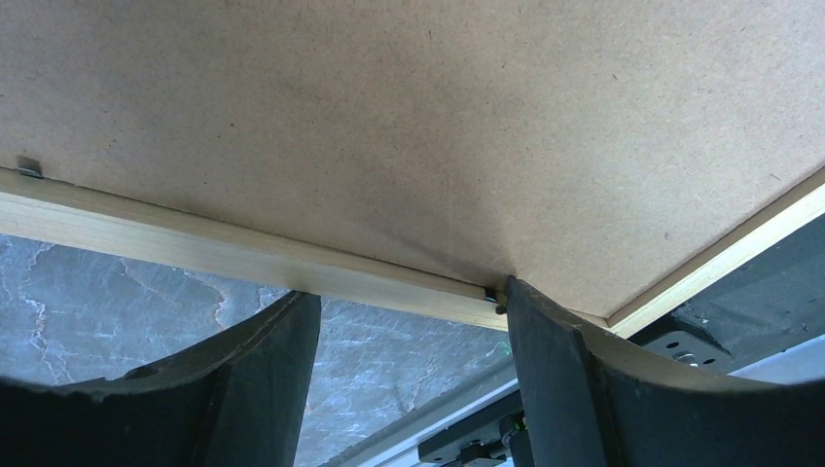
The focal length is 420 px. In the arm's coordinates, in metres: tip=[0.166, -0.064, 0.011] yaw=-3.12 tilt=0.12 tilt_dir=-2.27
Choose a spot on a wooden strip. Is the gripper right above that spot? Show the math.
Wooden strip: at (798, 208)
Spot straight below the gripper: (413, 287)
Error right in the picture ≈ 0.120 m
Error up in the picture ≈ 0.033 m
Picture right, in the arm's axes = (cos(yaw), sin(yaw)) = (cos(-3.12), sin(-3.12)) = (-1.000, -0.022)
Picture up, in the arm's axes = (-sin(yaw), cos(yaw)) = (0.022, -1.000)
Move = error right · picture right + error up · picture up = 0.120 · (-1.000, -0.022) + 0.033 · (0.022, -1.000) = (-0.119, -0.036) m
New position = tip + move = (0.166, -0.064) + (-0.119, -0.036) = (0.047, -0.100) m
Distance to move = √((-0.119)² + (-0.036)²) = 0.124 m
Lined up (within 0.02 m)? 0.124 ≥ 0.02, so no
